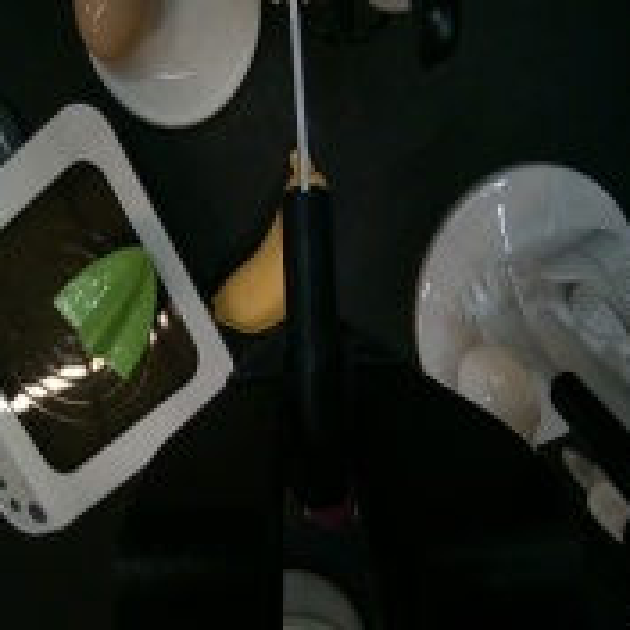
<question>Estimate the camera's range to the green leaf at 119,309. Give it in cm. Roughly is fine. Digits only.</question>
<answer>28</answer>
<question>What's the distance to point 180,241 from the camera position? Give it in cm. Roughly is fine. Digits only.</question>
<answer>34</answer>
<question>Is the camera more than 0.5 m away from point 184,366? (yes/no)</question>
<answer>No.</answer>
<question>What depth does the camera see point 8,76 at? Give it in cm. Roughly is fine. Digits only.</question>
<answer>31</answer>
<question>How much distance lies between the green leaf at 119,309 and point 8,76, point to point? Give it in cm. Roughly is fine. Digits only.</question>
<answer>13</answer>
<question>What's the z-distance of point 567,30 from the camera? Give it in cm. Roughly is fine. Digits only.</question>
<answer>32</answer>
